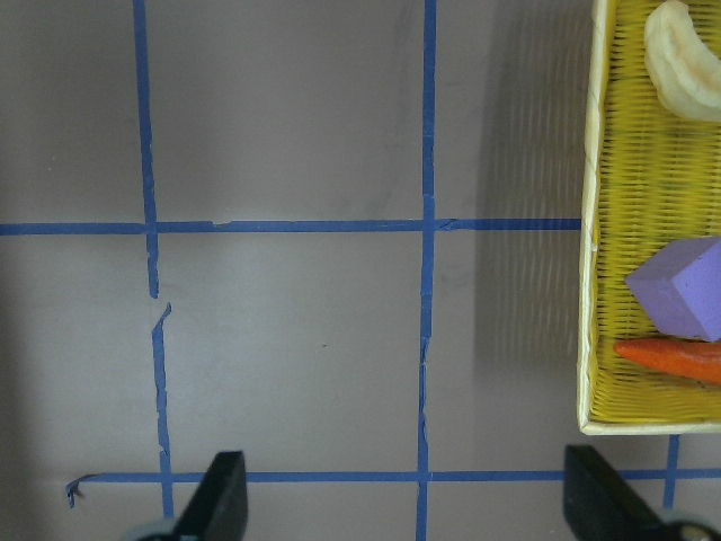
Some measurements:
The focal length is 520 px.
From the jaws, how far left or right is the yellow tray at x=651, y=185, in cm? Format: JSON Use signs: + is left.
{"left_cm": -23.2}
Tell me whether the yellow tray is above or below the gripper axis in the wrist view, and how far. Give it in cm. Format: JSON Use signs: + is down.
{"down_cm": -10.2}
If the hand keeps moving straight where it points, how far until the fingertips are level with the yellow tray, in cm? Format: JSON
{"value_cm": 30.0}
